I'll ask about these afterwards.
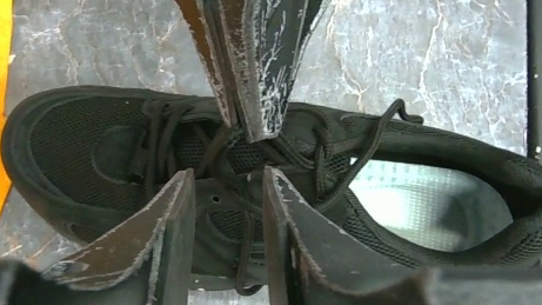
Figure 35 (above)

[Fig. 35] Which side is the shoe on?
Right.
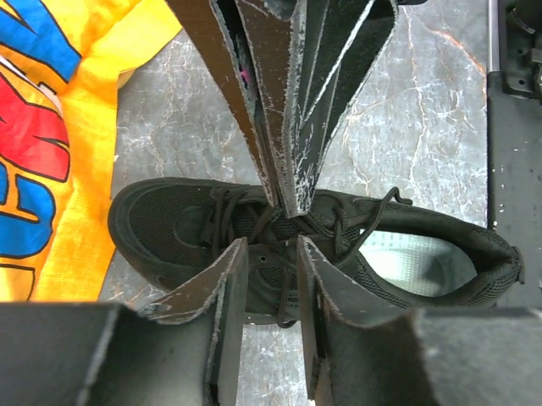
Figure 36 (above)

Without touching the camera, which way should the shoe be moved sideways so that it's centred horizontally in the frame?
Left.
